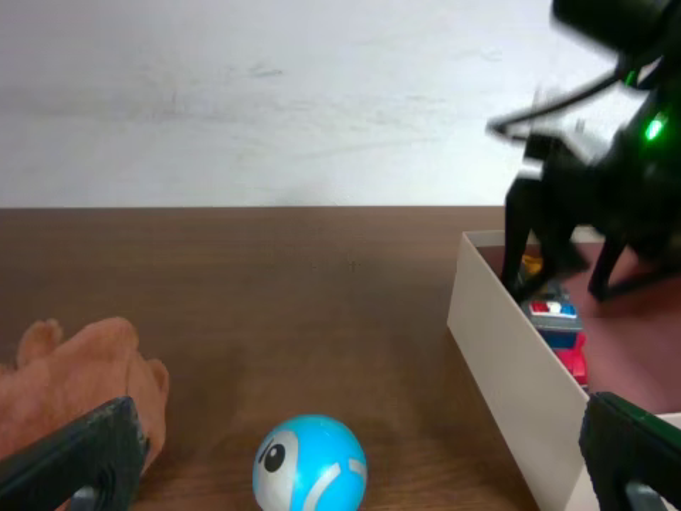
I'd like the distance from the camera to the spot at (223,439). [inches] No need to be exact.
12 in from the camera.
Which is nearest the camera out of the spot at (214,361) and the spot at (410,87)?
The spot at (214,361) sits closer.
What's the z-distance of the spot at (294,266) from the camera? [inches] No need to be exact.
Estimated at 19 in.
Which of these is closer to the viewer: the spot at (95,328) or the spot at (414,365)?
The spot at (95,328) is the nearer one.
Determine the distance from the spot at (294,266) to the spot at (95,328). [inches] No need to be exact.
Close to 10 in.
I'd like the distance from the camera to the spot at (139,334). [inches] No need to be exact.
Its depth is about 15 in.
